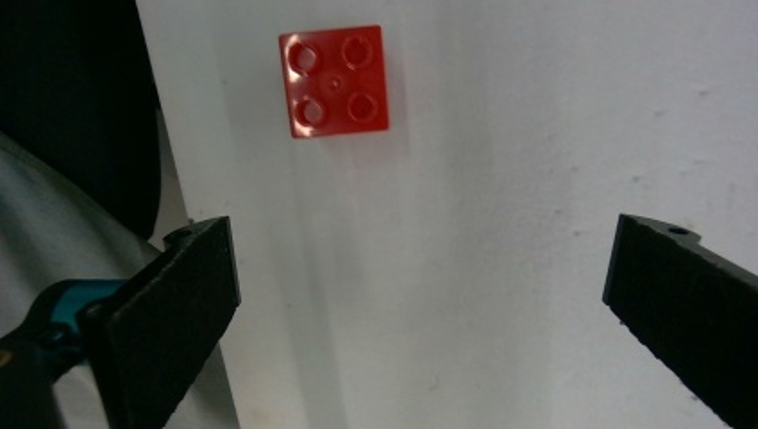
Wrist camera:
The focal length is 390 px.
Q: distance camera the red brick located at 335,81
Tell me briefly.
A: The red brick located at 335,81 appears at a camera distance of 11.8 centimetres.
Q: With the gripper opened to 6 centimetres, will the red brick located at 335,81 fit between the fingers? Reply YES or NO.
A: YES
